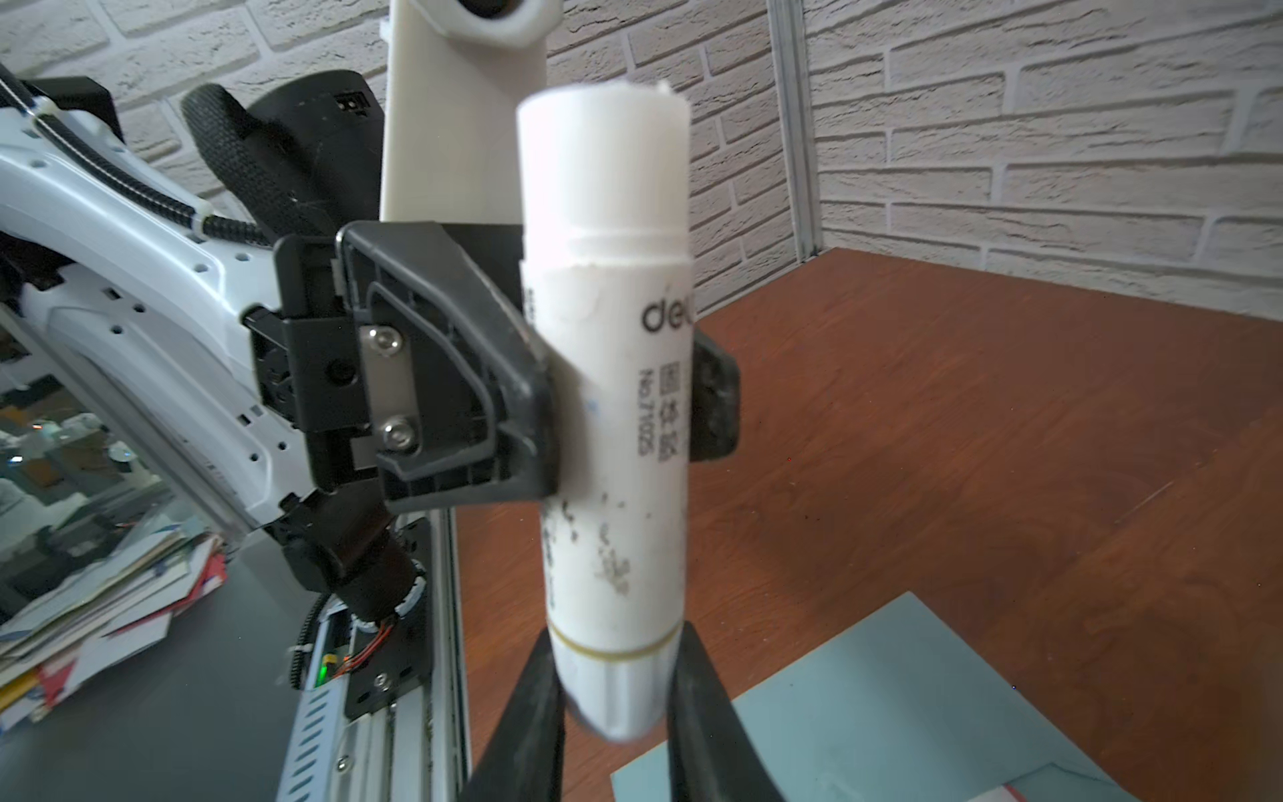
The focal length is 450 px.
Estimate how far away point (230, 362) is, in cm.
23.0
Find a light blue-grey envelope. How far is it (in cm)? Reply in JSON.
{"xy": [903, 694], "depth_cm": 25.3}
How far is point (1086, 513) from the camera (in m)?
0.298
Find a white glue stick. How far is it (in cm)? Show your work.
Pixel: (610, 416)
Edge pixels: (602, 84), (620, 741)
Apparent span = sqrt((620 - 602)**2 + (741 - 84)**2) = 657 px
Actual span ~ 8.8 cm
Distance from the camera = focal length * actual span / apparent span = 450 * 8.8 / 657 = 6.0 cm
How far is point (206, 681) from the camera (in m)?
0.437
